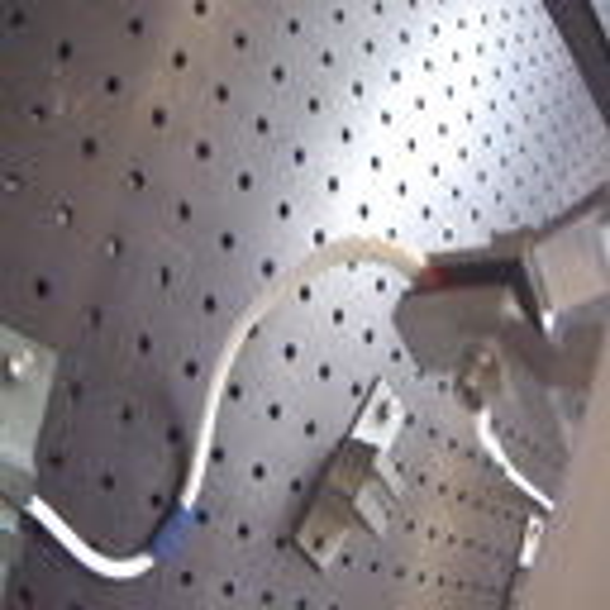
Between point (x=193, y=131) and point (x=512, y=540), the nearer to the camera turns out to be point (x=193, y=131).
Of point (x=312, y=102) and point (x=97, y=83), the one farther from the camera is point (x=312, y=102).
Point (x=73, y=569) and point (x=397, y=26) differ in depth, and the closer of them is point (x=73, y=569).
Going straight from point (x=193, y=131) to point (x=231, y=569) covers 165 millimetres.
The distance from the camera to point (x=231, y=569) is 243 millimetres.
